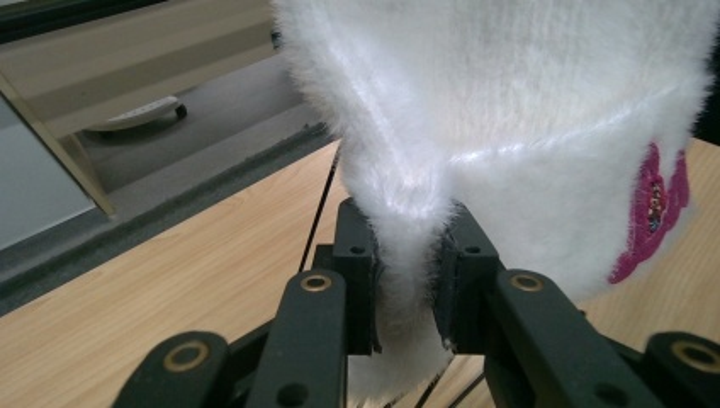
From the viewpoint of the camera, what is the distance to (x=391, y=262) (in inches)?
3.59

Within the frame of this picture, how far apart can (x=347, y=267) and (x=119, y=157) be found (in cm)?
182.7

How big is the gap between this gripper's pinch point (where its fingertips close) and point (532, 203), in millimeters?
61

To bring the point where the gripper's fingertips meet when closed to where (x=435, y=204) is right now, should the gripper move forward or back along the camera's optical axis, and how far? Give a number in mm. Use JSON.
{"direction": "back", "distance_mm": 21}

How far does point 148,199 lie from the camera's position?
1.37m

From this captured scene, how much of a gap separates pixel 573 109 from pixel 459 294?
82mm

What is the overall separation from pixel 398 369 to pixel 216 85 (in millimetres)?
2104

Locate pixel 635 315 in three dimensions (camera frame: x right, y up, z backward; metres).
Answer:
(0.243, -0.098, -0.322)

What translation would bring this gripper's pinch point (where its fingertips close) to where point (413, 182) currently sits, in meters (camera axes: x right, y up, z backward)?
(0.003, 0.013, 0.023)

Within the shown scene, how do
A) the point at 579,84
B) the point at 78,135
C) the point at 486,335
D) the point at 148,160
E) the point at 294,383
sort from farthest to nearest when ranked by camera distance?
the point at 78,135 > the point at 148,160 > the point at 579,84 > the point at 486,335 > the point at 294,383

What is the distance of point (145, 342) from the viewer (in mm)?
337

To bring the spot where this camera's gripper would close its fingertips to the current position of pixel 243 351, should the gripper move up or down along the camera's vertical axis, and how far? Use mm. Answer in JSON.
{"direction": "down", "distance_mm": 18}

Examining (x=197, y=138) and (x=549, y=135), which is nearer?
(x=549, y=135)

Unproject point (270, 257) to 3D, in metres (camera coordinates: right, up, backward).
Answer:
(-0.096, -0.057, -0.395)

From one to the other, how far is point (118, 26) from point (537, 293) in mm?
1358

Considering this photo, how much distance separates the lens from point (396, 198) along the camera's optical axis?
0.295 feet

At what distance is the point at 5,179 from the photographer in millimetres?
1062

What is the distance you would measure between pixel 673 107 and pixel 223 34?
1393mm

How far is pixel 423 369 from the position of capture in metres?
0.14

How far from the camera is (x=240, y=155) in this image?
1513 mm

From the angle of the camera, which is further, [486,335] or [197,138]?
[197,138]

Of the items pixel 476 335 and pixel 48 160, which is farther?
pixel 48 160

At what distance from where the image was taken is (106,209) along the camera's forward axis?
129.4 centimetres

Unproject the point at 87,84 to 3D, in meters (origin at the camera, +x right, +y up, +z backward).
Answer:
(-0.818, 0.360, -1.094)

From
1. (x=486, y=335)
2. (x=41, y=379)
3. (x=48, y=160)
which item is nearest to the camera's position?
(x=486, y=335)

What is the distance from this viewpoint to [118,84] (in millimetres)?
1146

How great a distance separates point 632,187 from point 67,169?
1446mm
